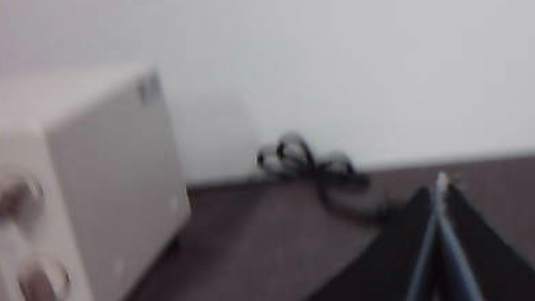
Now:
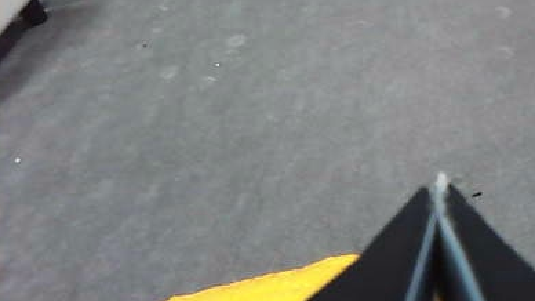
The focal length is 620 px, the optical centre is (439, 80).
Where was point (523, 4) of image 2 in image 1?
out of view
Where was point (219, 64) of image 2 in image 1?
out of view
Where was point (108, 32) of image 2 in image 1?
[232, 274]
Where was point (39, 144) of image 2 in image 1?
out of view
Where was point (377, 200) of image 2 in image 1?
out of view
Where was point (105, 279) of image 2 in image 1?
out of view
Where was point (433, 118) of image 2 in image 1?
out of view
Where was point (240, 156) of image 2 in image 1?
out of view
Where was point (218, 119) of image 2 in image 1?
out of view
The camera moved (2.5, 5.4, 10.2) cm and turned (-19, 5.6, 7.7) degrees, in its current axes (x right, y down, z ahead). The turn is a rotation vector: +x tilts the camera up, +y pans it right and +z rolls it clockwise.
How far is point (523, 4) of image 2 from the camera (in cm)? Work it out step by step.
Match in image 1: out of view, so can't triangulate
Estimated depth: about 42.9 cm
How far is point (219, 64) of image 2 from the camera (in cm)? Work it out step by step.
Match in image 1: out of view, so can't triangulate
Estimated depth: about 43.8 cm
